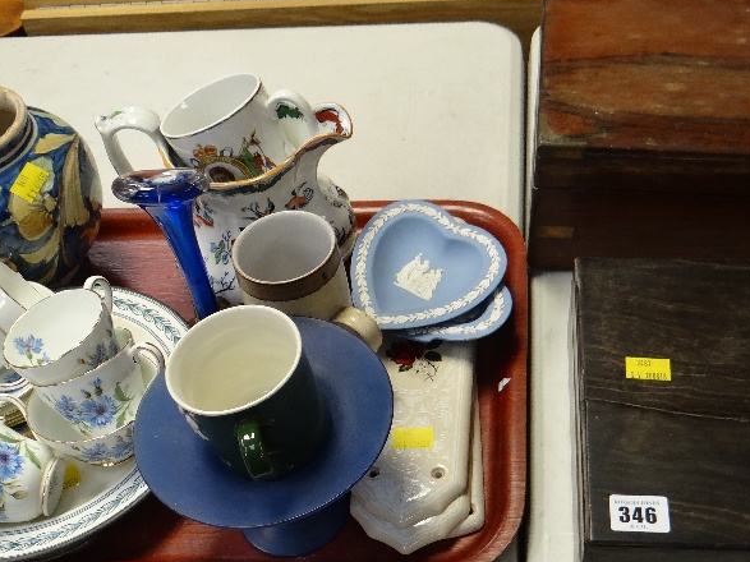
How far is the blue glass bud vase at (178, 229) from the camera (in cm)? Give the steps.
Edge pixels: (125, 174), (217, 309)
Physical size ~ 13.2 cm
Apparent size = sqrt((217 - 125)**2 + (309 - 174)**2) = 163 px
Focal length ~ 900 px
Distance = focal length * physical size / apparent size = 900 * 13.2 / 163 = 72.9 cm
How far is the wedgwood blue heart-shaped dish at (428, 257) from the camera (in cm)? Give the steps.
Edge pixels: (351, 265), (507, 265)
Physical size ~ 15.4 cm
Apparent size = 507 - 351 = 156 px
Distance = focal length * physical size / apparent size = 900 * 15.4 / 156 = 88.8 cm
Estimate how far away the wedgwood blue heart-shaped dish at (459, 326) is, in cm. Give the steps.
Edge pixels: (397, 337), (509, 290)
Physical size ~ 11.2 cm
Apparent size = sqrt((509 - 397)**2 + (337 - 290)**2) = 121 px
Distance = focal length * physical size / apparent size = 900 * 11.2 / 121 = 83.3 cm
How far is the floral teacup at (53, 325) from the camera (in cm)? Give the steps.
Edge pixels: (3, 356), (112, 308)
Physical size ~ 9.8 cm
Apparent size = sqrt((112 - 3)**2 + (356 - 308)**2) = 119 px
Distance = focal length * physical size / apparent size = 900 * 9.8 / 119 = 74.1 cm
